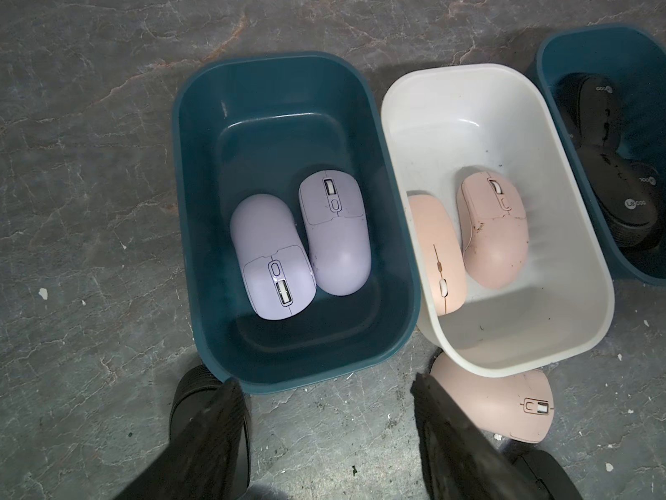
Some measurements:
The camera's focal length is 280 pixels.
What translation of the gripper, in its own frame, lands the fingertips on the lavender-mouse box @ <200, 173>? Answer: 11.3 cm left; 2.6 cm up; 18.1 cm forward.
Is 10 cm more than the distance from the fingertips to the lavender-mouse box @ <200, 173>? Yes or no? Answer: No.
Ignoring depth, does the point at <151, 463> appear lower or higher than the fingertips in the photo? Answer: Lower.
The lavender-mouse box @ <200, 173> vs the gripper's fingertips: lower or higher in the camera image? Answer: Higher.
